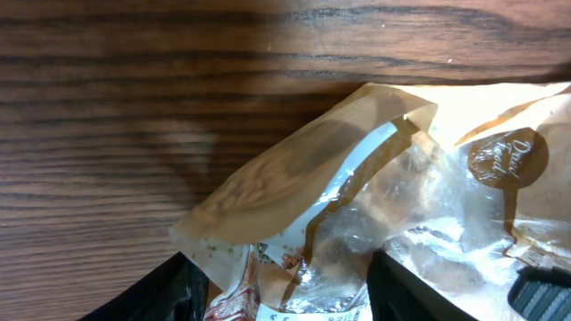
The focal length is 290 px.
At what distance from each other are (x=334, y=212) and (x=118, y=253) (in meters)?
0.093

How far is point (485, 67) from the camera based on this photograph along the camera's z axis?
3.65 inches

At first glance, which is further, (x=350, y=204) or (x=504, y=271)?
(x=504, y=271)

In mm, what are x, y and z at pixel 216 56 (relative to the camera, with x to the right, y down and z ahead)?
(-19, -29, 82)

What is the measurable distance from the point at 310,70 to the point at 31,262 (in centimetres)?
12.7

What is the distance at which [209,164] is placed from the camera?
99 millimetres

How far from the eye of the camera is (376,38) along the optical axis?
0.276ft

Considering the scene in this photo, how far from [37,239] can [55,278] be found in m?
0.022

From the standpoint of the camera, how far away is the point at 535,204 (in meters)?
0.097

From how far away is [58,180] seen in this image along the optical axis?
0.095 meters

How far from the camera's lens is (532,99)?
95 millimetres

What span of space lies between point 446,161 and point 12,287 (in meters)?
0.171

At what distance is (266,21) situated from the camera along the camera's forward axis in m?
0.079

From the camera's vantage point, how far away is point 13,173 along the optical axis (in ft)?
0.303

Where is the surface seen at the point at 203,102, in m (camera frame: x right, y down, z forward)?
(-0.025, -0.017, 0.088)

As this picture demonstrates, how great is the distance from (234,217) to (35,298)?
11.2cm

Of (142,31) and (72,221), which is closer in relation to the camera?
(142,31)

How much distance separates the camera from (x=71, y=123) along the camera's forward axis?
0.086m

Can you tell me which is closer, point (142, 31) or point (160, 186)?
point (142, 31)

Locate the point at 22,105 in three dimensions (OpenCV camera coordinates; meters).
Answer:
(-0.075, -0.016, 0.082)

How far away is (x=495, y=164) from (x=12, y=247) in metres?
0.174
